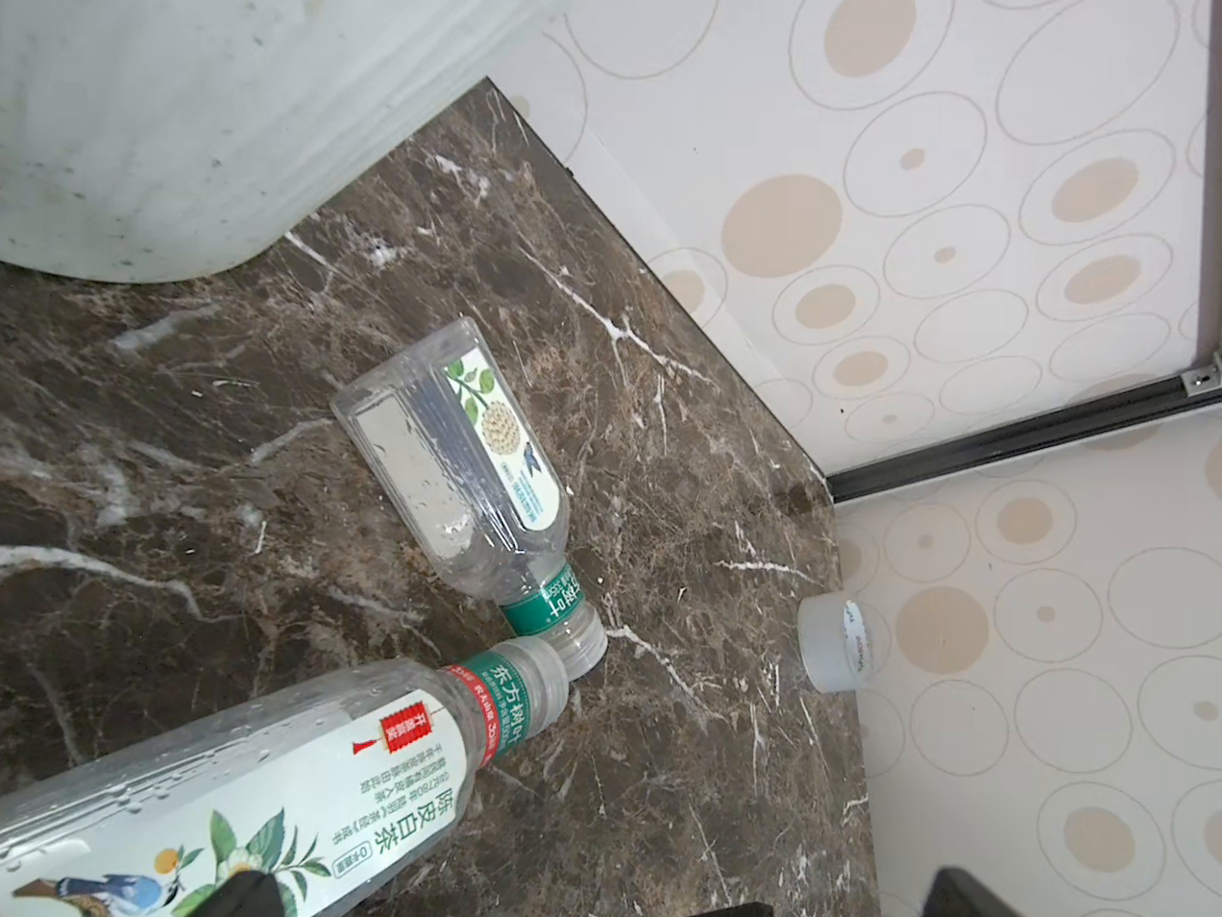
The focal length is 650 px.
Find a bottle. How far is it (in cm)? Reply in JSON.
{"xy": [441, 433], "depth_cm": 25.8}
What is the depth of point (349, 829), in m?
0.187
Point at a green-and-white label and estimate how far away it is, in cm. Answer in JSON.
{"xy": [504, 440], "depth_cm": 27.8}
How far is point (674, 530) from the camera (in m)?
0.504
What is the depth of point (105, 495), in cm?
20.7
